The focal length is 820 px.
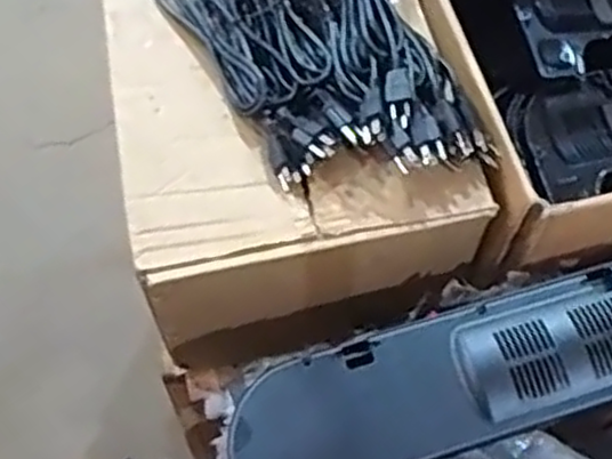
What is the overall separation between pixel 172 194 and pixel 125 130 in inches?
3.22

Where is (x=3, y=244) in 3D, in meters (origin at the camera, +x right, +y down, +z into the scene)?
(-0.656, 0.030, 1.840)

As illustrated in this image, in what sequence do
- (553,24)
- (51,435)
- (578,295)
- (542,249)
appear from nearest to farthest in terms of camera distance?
(578,295)
(542,249)
(553,24)
(51,435)

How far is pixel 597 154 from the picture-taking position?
33.44 inches

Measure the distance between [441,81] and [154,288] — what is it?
33.3 cm

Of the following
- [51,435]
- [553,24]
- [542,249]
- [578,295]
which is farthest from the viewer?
[51,435]

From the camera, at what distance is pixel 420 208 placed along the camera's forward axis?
0.772 metres

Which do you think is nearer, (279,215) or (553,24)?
(279,215)

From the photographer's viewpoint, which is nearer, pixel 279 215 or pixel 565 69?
pixel 279 215

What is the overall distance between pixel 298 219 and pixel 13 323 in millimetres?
1244

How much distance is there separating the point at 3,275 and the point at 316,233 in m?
1.266

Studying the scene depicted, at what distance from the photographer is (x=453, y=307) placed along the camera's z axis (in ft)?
2.535

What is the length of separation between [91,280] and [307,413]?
4.232ft

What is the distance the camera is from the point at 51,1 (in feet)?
6.954

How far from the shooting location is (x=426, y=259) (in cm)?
81.7

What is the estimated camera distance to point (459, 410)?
2.291 ft

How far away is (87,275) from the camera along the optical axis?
1.887 m

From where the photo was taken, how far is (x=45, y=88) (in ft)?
6.698

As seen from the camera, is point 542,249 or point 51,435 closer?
point 542,249

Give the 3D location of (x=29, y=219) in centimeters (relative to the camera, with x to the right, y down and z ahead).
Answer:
(-61.2, -2.5, 186.8)

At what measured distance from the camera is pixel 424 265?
0.825 meters

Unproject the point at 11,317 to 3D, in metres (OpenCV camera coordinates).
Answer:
(-0.632, 0.187, 1.835)

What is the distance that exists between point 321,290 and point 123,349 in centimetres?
114.8
